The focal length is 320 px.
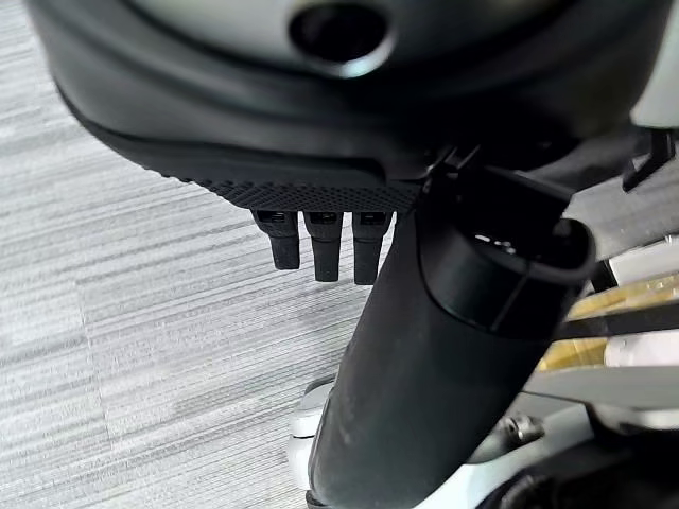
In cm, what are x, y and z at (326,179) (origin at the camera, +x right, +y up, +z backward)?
(-0.5, 1.7, -6.3)

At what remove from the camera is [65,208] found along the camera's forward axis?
0.536 m

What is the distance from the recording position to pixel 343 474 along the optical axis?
90 millimetres

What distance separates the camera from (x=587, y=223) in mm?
631

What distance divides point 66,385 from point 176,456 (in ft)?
0.660

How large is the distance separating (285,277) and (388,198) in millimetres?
497

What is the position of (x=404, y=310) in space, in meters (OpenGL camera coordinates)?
(0.010, -0.009, -0.063)

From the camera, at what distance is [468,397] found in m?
0.063

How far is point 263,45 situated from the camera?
44mm

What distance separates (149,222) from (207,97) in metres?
0.593

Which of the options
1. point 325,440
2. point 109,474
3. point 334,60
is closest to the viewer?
point 334,60

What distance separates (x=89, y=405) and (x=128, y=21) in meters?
0.634

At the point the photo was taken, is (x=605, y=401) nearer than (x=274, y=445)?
Yes

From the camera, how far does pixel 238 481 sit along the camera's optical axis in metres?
0.496

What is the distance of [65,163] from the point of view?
548mm

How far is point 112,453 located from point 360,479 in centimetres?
58.4

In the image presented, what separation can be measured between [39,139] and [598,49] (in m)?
0.786

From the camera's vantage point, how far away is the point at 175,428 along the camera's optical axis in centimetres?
49.9

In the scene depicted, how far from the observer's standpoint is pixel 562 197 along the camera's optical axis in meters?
0.058

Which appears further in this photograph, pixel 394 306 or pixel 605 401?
pixel 605 401

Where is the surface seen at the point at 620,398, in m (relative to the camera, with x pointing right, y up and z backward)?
(0.097, -0.048, -0.117)

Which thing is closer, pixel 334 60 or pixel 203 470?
pixel 334 60

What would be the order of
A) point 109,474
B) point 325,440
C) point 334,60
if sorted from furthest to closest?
point 109,474
point 325,440
point 334,60
